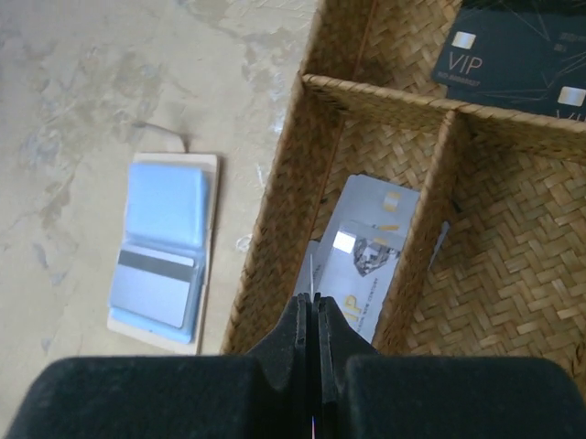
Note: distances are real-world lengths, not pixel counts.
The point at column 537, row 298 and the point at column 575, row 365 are 35 millimetres apart.
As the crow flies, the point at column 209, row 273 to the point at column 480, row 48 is 241 millimetres.
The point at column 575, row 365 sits 181 millimetres from the camera.
